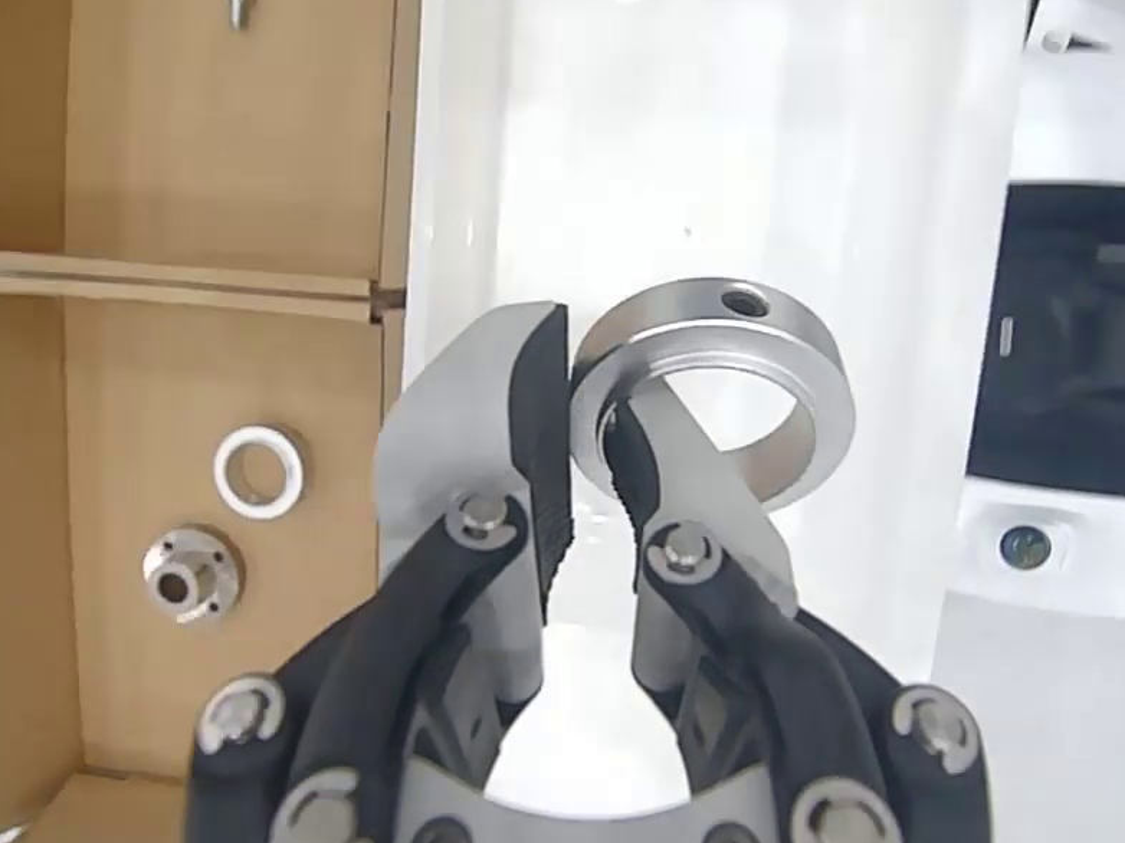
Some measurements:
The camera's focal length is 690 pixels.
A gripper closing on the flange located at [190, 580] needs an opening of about 5.7 cm.
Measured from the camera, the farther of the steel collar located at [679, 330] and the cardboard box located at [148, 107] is the cardboard box.
